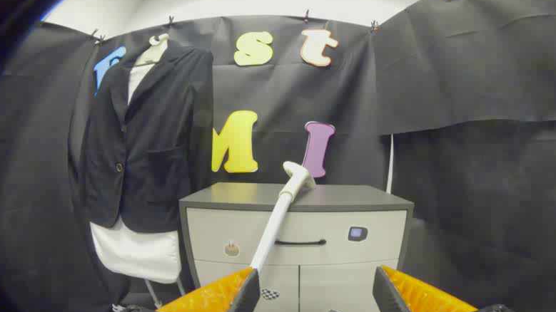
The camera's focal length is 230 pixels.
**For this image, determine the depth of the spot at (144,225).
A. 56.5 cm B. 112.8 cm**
A

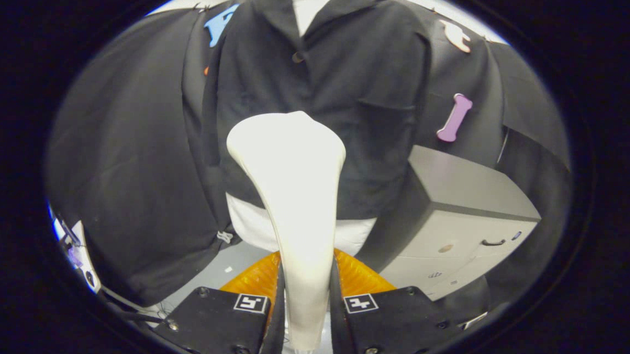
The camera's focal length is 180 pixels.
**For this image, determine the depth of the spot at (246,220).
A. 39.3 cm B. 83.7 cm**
A

